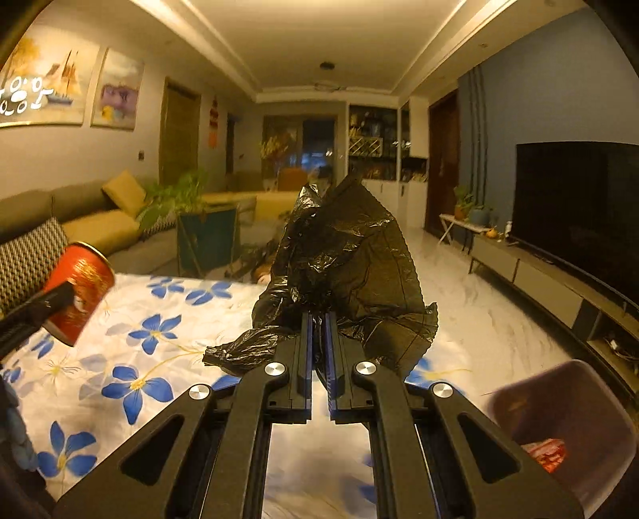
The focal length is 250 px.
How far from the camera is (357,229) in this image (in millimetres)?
135

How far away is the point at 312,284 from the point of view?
5.43 inches

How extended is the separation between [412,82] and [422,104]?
0.562m

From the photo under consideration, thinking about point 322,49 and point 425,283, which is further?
point 322,49

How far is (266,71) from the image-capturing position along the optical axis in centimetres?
297.9

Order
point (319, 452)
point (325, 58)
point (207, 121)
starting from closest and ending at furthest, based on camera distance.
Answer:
point (319, 452) → point (325, 58) → point (207, 121)

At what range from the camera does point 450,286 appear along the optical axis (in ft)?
5.788

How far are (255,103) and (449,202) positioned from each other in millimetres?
3972

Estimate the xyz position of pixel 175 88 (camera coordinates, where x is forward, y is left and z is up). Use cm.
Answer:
(207.2, 175.4, 211.6)

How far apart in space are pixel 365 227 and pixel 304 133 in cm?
493.9

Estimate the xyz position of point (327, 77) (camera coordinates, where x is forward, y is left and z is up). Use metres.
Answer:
(3.266, -0.142, 3.073)

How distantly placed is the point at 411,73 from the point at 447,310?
3.486 metres

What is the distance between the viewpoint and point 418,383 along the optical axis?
221 millimetres

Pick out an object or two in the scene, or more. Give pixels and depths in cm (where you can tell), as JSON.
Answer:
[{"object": "dark bin", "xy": [567, 423]}, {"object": "crinkly black plastic trash bag", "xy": [348, 256], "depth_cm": 13.5}]

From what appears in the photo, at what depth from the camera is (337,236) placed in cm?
13.7

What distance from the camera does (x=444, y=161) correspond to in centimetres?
316.8

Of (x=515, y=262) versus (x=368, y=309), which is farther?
(x=515, y=262)

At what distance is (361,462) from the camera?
0.465 ft
